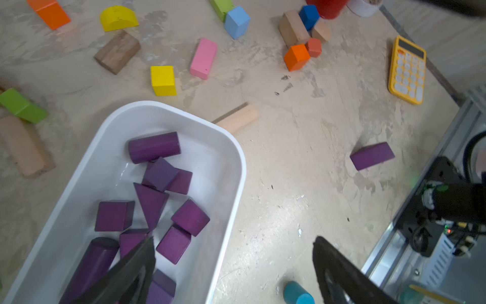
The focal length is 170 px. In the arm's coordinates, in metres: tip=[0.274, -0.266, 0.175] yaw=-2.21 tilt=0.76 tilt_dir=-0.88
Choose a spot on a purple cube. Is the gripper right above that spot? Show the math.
Purple cube: pixel (115, 211)
Going straight down, the gripper lands at: (212, 215)
Offset right in the image: about -0.110 m
Offset up in the image: about 0.009 m
Image right, in the arm's axes = (cos(yaw), sin(yaw)) = (cos(-2.21), sin(-2.21)) = (-0.597, -0.803)
Image up, in the arm's axes = (-sin(yaw), cos(yaw)) = (0.803, -0.597)
Move = offset right * image right + offset up * image up = -0.110 * (-0.597, -0.803) + 0.009 * (0.803, -0.597) = (0.073, 0.083) m
Goal = tip + move = (0.274, -0.266) + (0.073, 0.083) = (0.347, -0.183) m
Length of the move = sqrt(0.073^2 + 0.083^2) = 0.111 m
Lined up (within 0.02 m)? 0.111 >= 0.02, so no
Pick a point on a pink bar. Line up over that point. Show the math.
Pink bar: pixel (206, 50)
Going straight down, the gripper lands at: (212, 215)
Offset right in the image: about -0.017 m
Offset up in the image: about 0.237 m
Image right, in the arm's axes = (cos(yaw), sin(yaw)) = (cos(-2.21), sin(-2.21)) = (-0.597, -0.803)
Image up, in the arm's axes = (-sin(yaw), cos(yaw)) = (0.803, -0.597)
Move = offset right * image right + offset up * image up = -0.017 * (-0.597, -0.803) + 0.237 * (0.803, -0.597) = (0.200, -0.128) m
Goal = tip + move = (0.274, -0.266) + (0.200, -0.128) = (0.474, -0.394) m
Length of the move = sqrt(0.200^2 + (-0.128)^2) = 0.237 m
Lined up already (within 0.02 m)? 0.237 >= 0.02, so no
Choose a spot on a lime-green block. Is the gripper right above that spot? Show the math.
Lime-green block: pixel (36, 116)
Going straight down, the gripper lands at: (212, 215)
Offset right in the image: about -0.221 m
Offset up in the image: about 0.115 m
Image right, in the arm's axes = (cos(yaw), sin(yaw)) = (cos(-2.21), sin(-2.21)) = (-0.597, -0.803)
Image up, in the arm's axes = (-sin(yaw), cos(yaw)) = (0.803, -0.597)
Move = offset right * image right + offset up * image up = -0.221 * (-0.597, -0.803) + 0.115 * (0.803, -0.597) = (0.224, 0.109) m
Goal = tip + move = (0.274, -0.266) + (0.224, 0.109) = (0.498, -0.157) m
Length of the move = sqrt(0.224^2 + 0.109^2) = 0.249 m
Lined up (within 0.02 m)? 0.249 >= 0.02, so no
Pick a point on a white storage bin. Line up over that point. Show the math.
White storage bin: pixel (105, 175)
Going straight down, the gripper lands at: (212, 215)
Offset right in the image: about -0.125 m
Offset up in the image: about 0.046 m
Image right, in the arm's axes = (cos(yaw), sin(yaw)) = (cos(-2.21), sin(-2.21)) = (-0.597, -0.803)
Image up, in the arm's axes = (-sin(yaw), cos(yaw)) = (0.803, -0.597)
Move = offset right * image right + offset up * image up = -0.125 * (-0.597, -0.803) + 0.046 * (0.803, -0.597) = (0.112, 0.073) m
Goal = tip + move = (0.274, -0.266) + (0.112, 0.073) = (0.386, -0.193) m
Length of the move = sqrt(0.112^2 + 0.073^2) = 0.134 m
Lined up already (within 0.02 m)? 0.134 >= 0.02, so no
